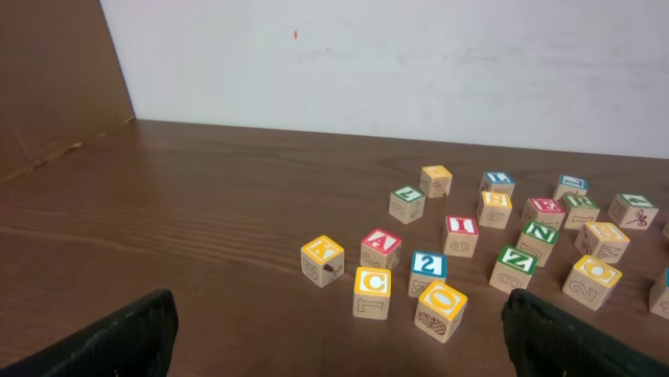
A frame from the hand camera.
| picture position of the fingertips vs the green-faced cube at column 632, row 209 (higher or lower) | lower |
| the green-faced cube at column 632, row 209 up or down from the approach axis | down |
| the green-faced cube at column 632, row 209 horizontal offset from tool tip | right 335 millimetres |
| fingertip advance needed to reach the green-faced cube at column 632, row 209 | 261 millimetres |
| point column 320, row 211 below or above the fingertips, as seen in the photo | above |
